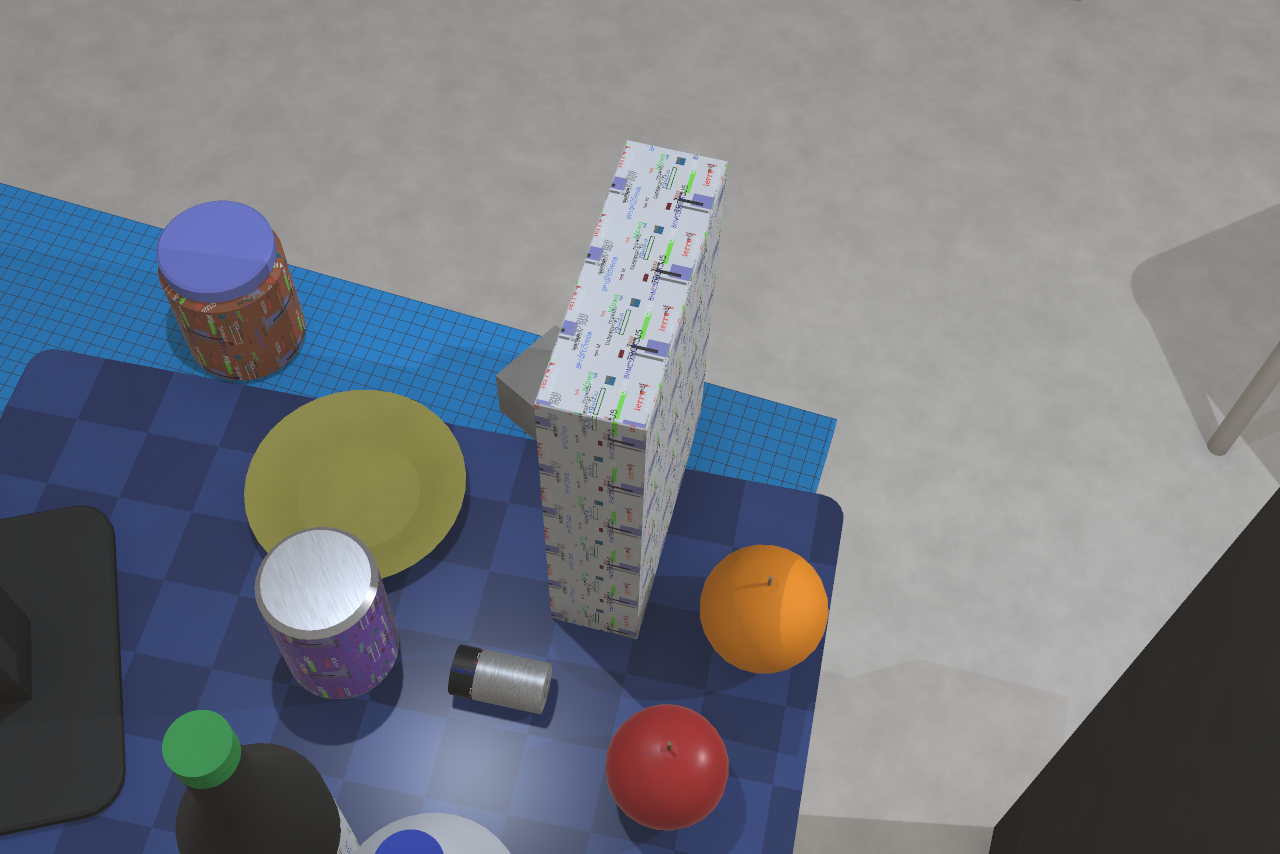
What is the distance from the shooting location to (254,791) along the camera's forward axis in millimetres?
676

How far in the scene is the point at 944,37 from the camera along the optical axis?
2370 mm

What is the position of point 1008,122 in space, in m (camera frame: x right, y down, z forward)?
(0.572, -0.473, 2.280)

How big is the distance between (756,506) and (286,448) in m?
0.334

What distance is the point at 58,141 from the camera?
2224 mm

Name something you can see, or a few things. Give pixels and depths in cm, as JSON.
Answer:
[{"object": "plate", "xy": [359, 476], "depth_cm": 103.7}, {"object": "box", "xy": [628, 385], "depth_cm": 75.6}]

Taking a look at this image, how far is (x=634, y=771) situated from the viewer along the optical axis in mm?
873

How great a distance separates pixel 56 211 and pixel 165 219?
1033 millimetres

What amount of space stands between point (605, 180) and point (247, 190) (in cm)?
53.3

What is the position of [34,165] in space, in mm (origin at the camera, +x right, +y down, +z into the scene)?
(-907, -392, 2199)

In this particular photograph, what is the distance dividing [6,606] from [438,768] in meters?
0.291

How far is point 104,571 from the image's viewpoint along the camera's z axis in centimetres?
99.0

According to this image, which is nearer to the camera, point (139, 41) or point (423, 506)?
point (423, 506)

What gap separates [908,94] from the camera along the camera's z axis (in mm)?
2306

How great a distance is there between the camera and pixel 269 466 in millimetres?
1027

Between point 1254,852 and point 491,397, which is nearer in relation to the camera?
point 1254,852

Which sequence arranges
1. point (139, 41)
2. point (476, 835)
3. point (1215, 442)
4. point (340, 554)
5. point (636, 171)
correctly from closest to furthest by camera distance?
point (476, 835), point (636, 171), point (340, 554), point (1215, 442), point (139, 41)

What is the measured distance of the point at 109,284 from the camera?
1121 millimetres
